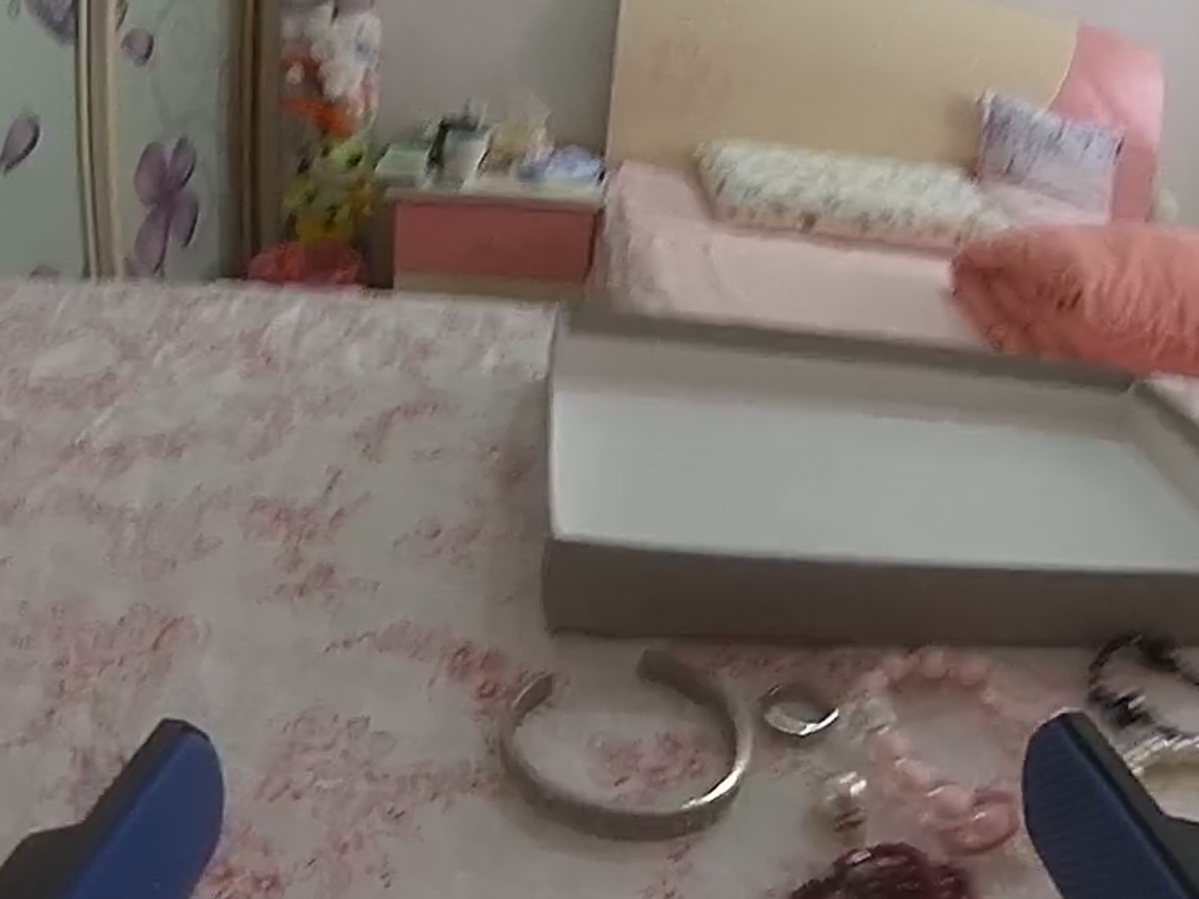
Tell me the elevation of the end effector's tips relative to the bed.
approximately 9.7 centimeters
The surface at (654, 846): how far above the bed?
approximately 0.0 centimeters
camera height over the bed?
approximately 18.9 centimeters
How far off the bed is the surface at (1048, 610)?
approximately 1.8 centimeters
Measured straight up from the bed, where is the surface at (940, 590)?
approximately 2.5 centimeters
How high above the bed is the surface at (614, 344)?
approximately 1.8 centimeters
